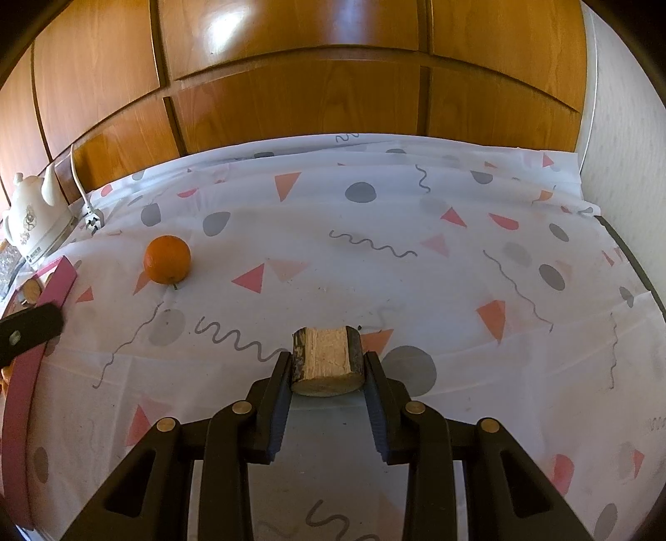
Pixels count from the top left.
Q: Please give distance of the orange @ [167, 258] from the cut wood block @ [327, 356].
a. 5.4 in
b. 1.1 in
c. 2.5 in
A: a. 5.4 in
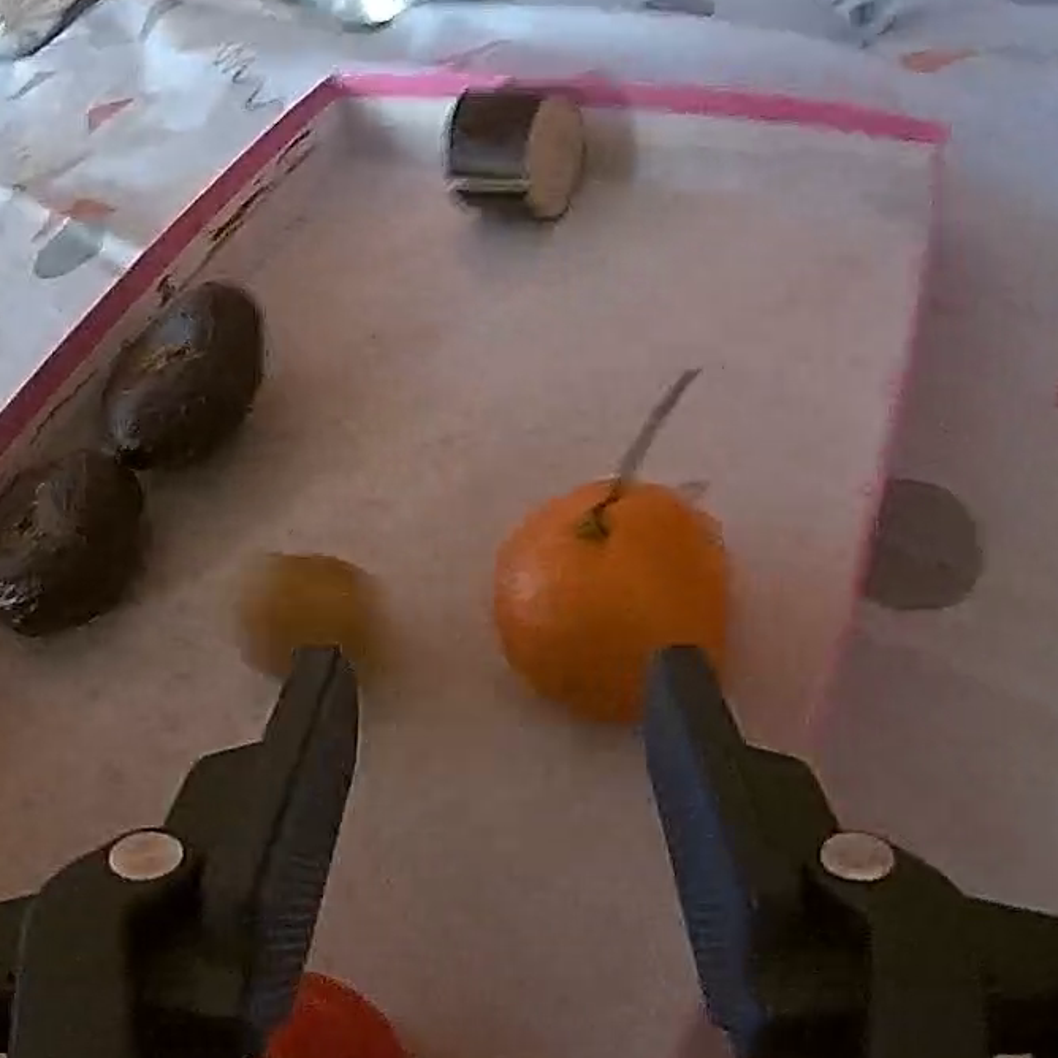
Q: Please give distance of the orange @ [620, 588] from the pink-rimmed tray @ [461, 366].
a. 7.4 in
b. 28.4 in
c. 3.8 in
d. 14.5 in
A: c. 3.8 in
